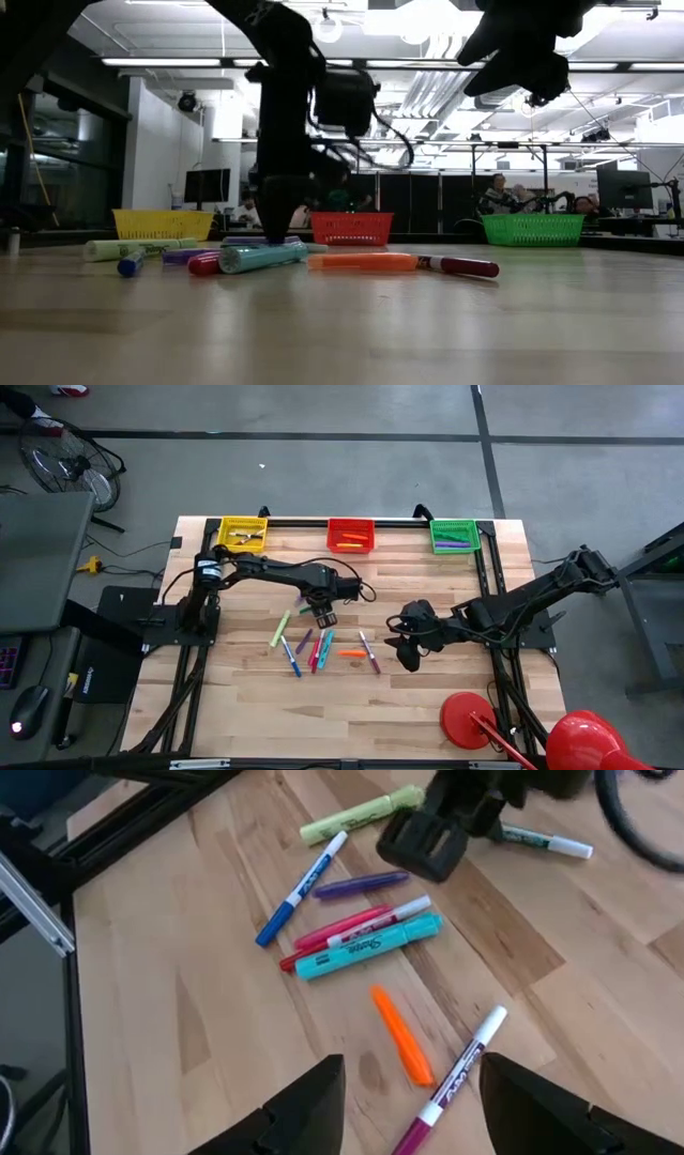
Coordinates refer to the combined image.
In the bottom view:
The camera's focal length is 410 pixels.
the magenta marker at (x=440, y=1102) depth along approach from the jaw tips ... 12.4 centimeters.
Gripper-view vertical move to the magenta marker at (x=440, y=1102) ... Down.
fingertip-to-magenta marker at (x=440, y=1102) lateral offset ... 3.0 centimeters to the right.
